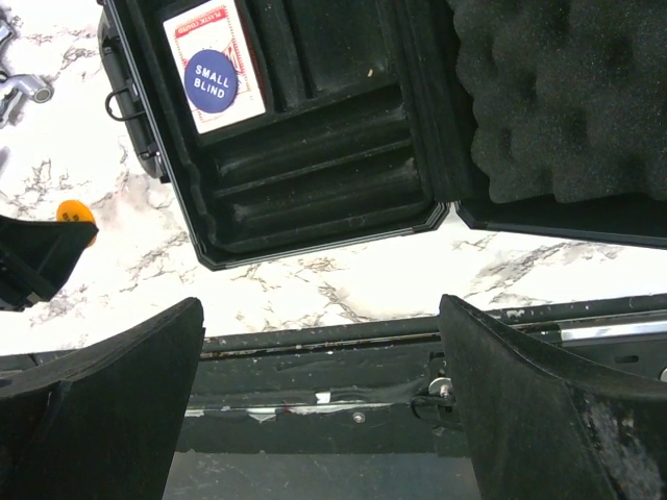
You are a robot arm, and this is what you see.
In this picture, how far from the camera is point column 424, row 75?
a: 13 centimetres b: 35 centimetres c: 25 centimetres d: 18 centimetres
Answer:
c
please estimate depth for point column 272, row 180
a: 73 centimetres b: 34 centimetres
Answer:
b
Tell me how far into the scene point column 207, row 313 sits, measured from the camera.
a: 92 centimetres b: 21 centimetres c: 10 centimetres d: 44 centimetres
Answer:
d
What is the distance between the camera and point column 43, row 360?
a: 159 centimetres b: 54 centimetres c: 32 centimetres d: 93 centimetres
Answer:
b
